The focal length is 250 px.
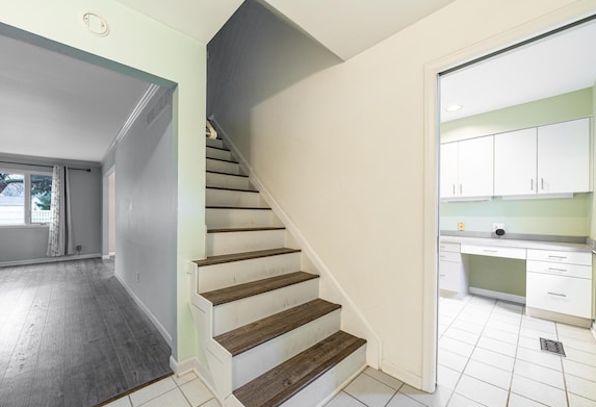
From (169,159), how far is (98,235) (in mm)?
6192

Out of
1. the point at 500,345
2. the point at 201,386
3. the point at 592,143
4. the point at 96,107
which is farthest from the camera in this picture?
the point at 96,107

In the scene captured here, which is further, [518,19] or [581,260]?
[581,260]

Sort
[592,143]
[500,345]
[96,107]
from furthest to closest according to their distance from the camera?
[96,107]
[592,143]
[500,345]

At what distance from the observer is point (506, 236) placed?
3236 mm

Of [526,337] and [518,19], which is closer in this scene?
[518,19]

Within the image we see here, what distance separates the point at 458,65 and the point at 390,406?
200 cm

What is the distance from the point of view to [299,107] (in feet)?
7.88

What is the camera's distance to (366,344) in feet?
5.85

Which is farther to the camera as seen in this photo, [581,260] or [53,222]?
[53,222]

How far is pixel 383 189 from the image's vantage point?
1.72 meters

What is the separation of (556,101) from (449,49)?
8.31 ft

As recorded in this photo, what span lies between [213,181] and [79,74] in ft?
5.17

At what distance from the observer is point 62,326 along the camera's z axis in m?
2.48

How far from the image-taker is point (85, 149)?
518cm

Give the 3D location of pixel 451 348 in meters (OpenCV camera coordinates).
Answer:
(1.31, 1.23, 2.08)

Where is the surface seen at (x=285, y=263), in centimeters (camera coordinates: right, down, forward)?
(-11, 54, 218)

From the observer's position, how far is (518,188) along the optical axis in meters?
3.01

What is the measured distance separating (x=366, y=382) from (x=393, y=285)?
0.65 m

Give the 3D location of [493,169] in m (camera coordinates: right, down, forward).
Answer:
(2.54, -0.44, 3.20)

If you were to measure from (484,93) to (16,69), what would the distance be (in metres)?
4.73

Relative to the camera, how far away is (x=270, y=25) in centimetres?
277

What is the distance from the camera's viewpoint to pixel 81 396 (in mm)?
1521
